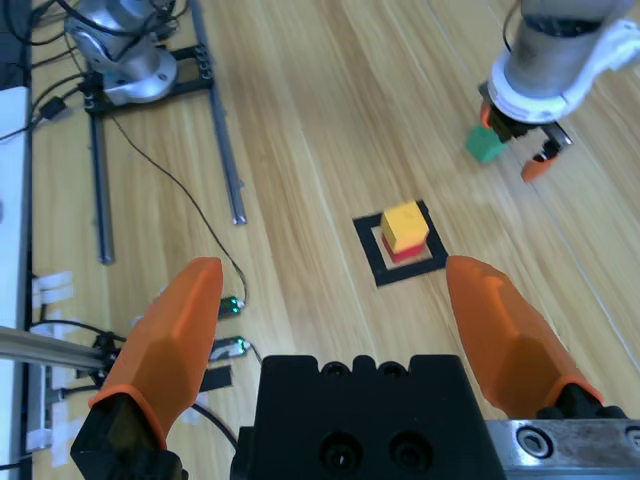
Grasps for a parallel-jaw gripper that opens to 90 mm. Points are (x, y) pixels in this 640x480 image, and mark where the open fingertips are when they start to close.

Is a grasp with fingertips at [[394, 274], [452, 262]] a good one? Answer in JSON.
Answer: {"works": false, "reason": "misses"}

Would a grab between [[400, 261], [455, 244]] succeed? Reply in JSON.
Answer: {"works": false, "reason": "slips"}

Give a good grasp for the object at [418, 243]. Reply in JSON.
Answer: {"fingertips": [[374, 241], [433, 230]]}

